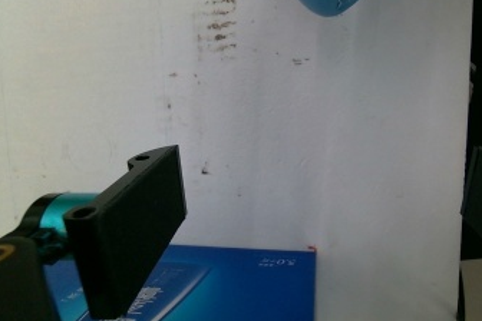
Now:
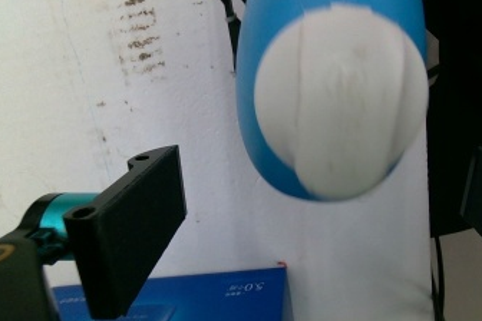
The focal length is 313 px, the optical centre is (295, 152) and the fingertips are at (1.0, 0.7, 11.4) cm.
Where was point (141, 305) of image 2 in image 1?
[177, 262]
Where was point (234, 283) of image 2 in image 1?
[266, 256]
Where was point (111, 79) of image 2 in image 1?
[186, 54]
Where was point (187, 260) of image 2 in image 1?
[222, 232]
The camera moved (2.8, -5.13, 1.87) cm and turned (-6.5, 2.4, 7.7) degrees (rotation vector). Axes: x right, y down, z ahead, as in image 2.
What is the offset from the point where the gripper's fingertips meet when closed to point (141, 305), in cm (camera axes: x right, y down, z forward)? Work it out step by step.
In image 1: (177, 262)
Lens distortion: small
Without the rotation = (177, 262) rotated by (6.5, -2.4, -7.7) degrees = (180, 240)
Disparity in y = 240 - 305 = -65 px
Pixels from centre = 240 - 152 = 88 px
Depth = (focal length * move down - pixels from centre * move ahead) / disparity = (313 * (-5.13) - 88 * 1.87) / (-65) = (-1605.69 - 164.56) / (-65) = -1770.25 / (-65) = 27.2 cm
Right of the camera ≈ -13.6 cm
Down from the camera ≈ 13.6 cm
Offset = (right, down, depth) - fingertips = (-13.6, 13.6, 27.2) - (1.0, 0.7, 11.4) = (-14.6, 12.9, 15.8) cm
Between the fingers? no
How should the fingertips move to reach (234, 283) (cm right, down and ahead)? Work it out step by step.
In image 1: (266, 256)
Lens distortion: small
Without the rotation = (266, 256) rotated by (6.5, -2.4, -7.7) degrees = (265, 222)
Disparity in y = 222 - 283 = -61 px
Pixels from centre = 222 - 152 = 70 px
Depth = (focal length * move down - pixels from centre * move ahead) / disparity = (313 * (-5.13) - 70 * 1.87) / (-61) = (-1605.69 - 130.9) / (-61) = -1736.59 / (-61) = 28.5 cm
Right of the camera = (x - centre x) * depth / focal length = (234 - 295) * 28.5 / 313 = -5.6 cm
Down from the camera = (y - centre y) * depth / focal length = (283 - 152) * 28.5 / 313 = 11.9 cm
Offset = (right, down, depth) - fingertips = (-5.6, 11.9, 28.5) - (1.0, 0.7, 11.4) = (-6.6, 11.2, 17.1) cm
Between the fingers? no
